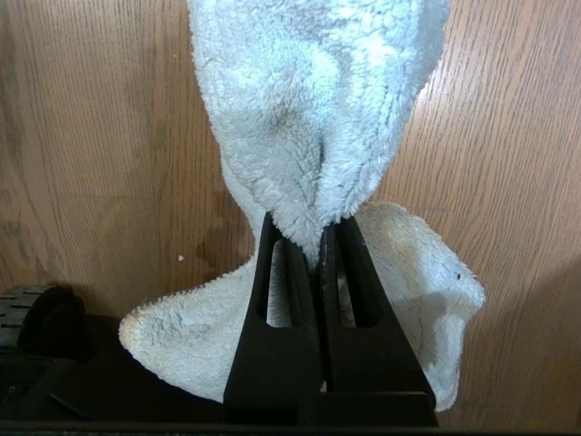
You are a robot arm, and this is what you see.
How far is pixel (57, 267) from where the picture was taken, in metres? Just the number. 0.528
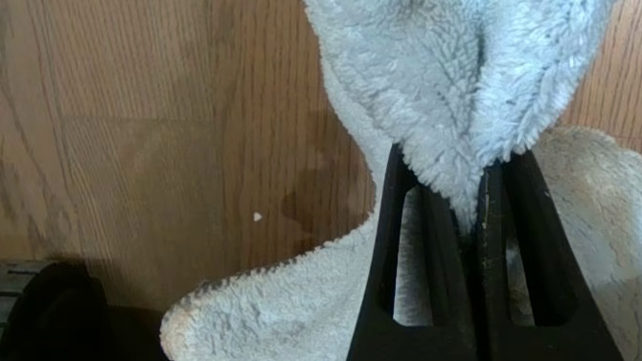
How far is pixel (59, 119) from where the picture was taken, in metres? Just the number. 0.538
